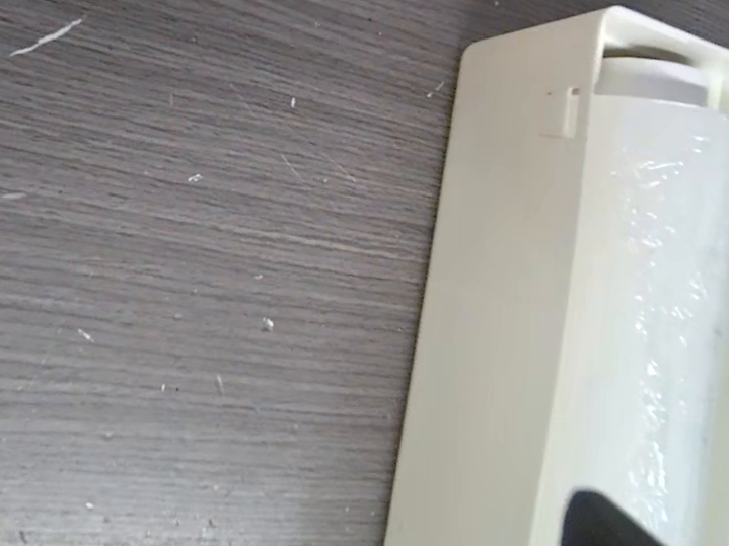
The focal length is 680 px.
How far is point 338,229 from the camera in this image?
24.3 cm

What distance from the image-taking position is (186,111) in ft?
0.681

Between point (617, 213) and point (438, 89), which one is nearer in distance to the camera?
point (617, 213)

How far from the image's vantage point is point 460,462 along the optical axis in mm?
243

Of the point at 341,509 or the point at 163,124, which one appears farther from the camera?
the point at 341,509

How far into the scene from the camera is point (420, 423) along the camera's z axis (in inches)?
10.17

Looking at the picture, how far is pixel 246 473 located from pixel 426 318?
81 millimetres

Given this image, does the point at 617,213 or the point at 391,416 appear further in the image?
the point at 391,416

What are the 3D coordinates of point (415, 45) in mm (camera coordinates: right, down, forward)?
(18, -78, 249)

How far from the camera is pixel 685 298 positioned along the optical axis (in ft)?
0.809

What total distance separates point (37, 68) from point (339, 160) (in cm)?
10.6

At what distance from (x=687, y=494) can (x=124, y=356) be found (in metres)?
0.184

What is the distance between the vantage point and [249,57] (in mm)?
216

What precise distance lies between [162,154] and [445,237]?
0.105 meters

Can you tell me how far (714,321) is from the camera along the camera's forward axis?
254 mm

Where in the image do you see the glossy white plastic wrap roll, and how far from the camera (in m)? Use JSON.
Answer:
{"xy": [667, 303], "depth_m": 0.243}

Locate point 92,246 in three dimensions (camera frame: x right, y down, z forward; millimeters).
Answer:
(-83, -7, 198)

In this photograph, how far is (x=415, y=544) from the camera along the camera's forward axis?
0.842 feet
